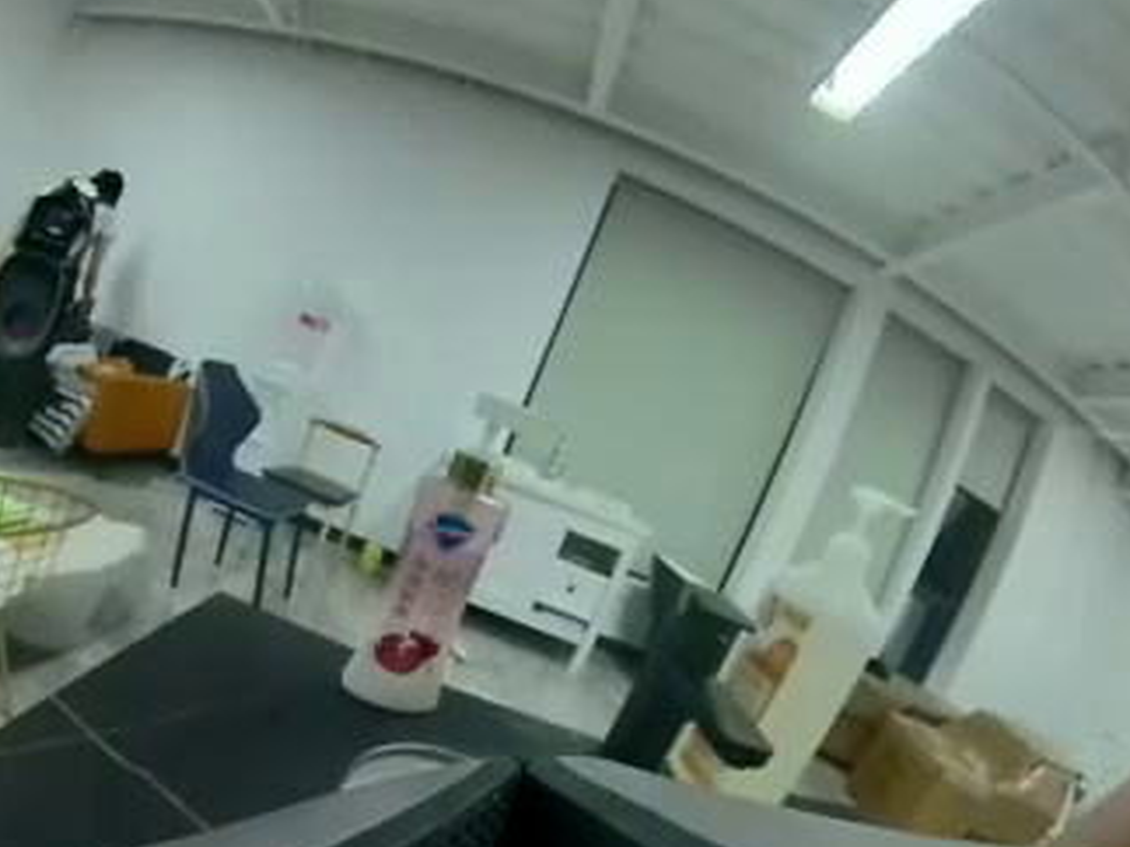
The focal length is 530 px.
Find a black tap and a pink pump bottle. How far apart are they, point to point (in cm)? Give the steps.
Black tap: at (680, 659), depth ≈ 39.8 cm
Pink pump bottle: at (425, 603), depth ≈ 38.3 cm
Gap in the image plane ≈ 20.3 cm
Depth gap = 39.8 - 38.3 = 1.5 cm
Distance = √(gap in the image plane² + depth gap²) = √(20.3² + 1.5²) = 20.4 cm
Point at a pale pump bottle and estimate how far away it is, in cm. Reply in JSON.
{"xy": [816, 624], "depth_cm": 36.9}
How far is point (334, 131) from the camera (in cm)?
268.1
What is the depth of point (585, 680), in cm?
250.5
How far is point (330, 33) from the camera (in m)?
2.404
